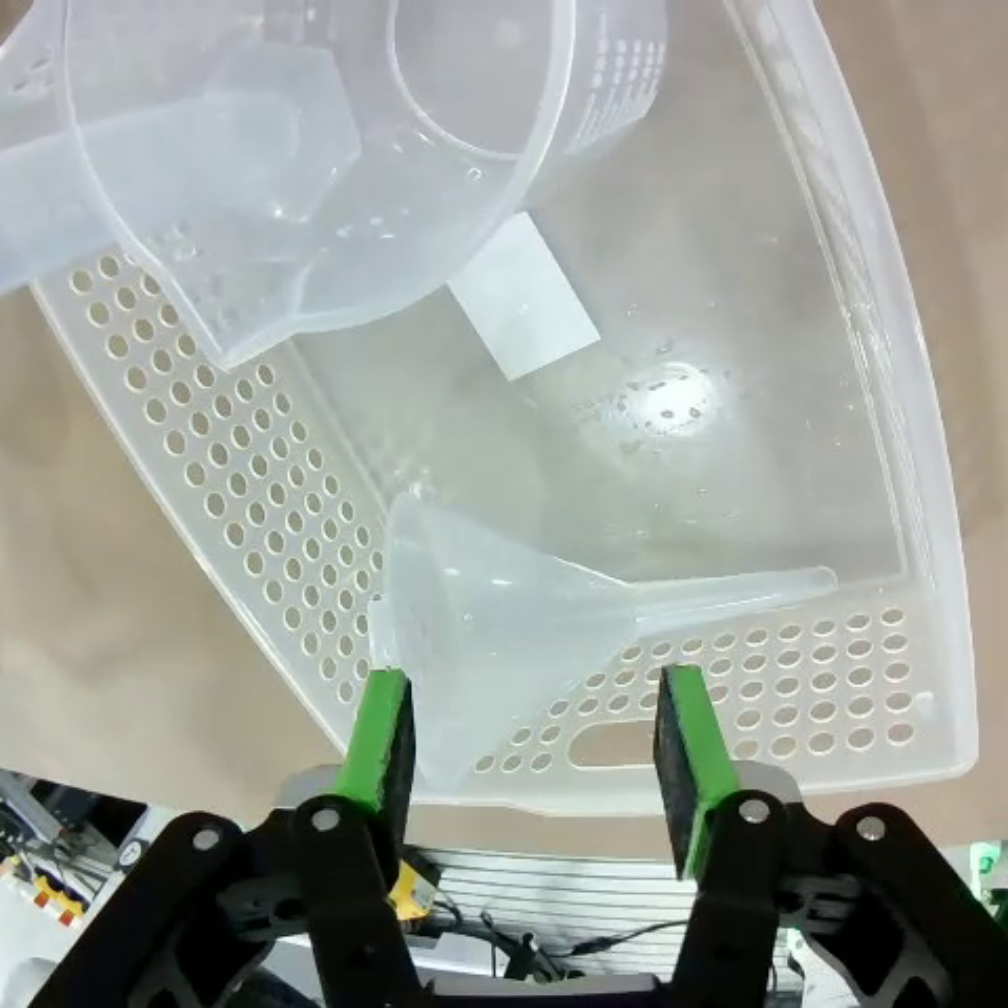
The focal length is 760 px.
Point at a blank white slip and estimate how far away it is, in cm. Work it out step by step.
Location: (521, 320)
Endpoints: (485, 245), (554, 360)
Size in pixels = sqrt((554 - 485)**2 + (360 - 245)**2) = 134 px
Actual size ~ 4.2 cm
Distance from the camera = focal length * actual size / size in pixels = 760 * 4.2 / 134 = 23.8 cm
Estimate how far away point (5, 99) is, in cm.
16.4
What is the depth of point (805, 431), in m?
0.222
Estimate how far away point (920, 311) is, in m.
0.189
